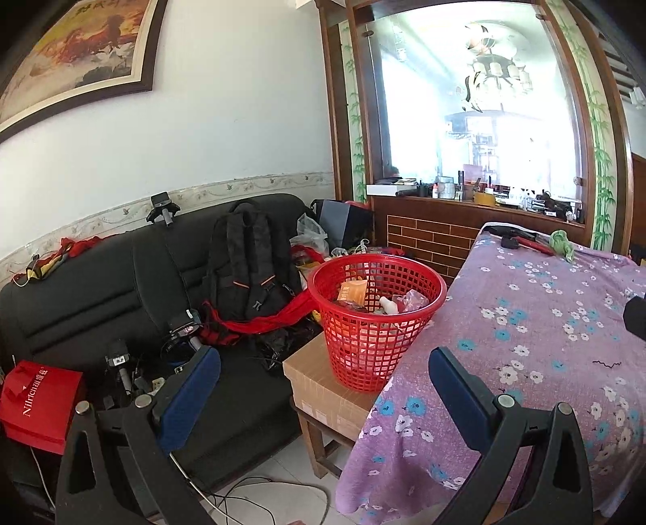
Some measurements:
What's the depth of the spot at pixel column 215, row 105 in this frame?
=> Approx. 1045 mm.
What's the 3D distance the spot at pixel column 246, row 344 to the spot at pixel column 413, row 248?
=> Approx. 962 mm.
Need to know the nearer one: the spot at pixel column 246, row 344 or the spot at pixel column 391, row 284.
=> The spot at pixel column 391, row 284.
Which one is closer up, the spot at pixel column 413, row 248 or the spot at pixel column 221, row 322?
=> The spot at pixel column 221, row 322.
Can you tell if the spot at pixel column 166, row 257 is closer to the camera than the spot at pixel column 278, row 355?
=> No.
